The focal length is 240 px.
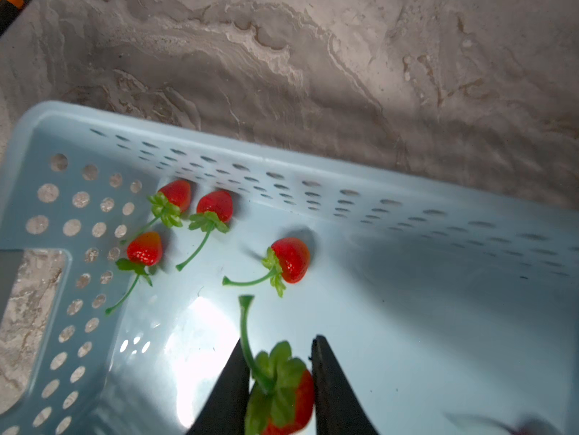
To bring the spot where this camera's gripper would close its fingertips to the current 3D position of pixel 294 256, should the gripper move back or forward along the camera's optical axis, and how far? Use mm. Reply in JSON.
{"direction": "forward", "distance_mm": 50}

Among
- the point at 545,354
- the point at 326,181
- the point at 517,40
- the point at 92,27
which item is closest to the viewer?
the point at 326,181

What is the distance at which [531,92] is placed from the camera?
0.151 metres

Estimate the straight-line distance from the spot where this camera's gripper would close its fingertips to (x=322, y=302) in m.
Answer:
0.063

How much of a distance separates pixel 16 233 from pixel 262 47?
180mm

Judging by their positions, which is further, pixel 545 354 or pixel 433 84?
pixel 433 84

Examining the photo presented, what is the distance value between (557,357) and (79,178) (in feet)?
0.892

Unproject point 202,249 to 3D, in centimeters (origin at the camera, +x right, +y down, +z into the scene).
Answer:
(-6.2, 2.1, 17.1)

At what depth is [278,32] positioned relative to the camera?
0.181 meters

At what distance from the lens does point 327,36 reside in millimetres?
175

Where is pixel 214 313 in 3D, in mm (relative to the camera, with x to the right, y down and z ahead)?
(-51, 60, 165)

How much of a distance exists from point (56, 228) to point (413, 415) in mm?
218

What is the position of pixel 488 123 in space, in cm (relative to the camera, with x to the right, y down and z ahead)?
(12.3, -5.5, 15.3)

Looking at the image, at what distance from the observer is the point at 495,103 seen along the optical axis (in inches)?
6.04

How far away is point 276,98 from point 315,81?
3.0 cm

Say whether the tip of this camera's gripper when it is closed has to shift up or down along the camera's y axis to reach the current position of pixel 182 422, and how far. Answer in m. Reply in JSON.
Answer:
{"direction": "down", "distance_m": 0.076}

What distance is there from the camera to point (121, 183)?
15.5 cm

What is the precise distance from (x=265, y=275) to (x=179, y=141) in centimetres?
9.6

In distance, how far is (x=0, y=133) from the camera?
211 mm

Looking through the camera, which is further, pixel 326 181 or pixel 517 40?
pixel 517 40

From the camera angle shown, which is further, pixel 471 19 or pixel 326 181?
pixel 471 19

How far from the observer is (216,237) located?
17.0cm

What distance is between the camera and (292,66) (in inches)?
6.93

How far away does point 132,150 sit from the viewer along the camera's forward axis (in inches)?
5.05

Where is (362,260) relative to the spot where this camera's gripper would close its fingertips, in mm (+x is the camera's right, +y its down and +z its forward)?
(47, -24, 58)

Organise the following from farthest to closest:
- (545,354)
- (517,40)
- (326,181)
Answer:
(517,40), (545,354), (326,181)

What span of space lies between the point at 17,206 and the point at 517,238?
21.0 cm
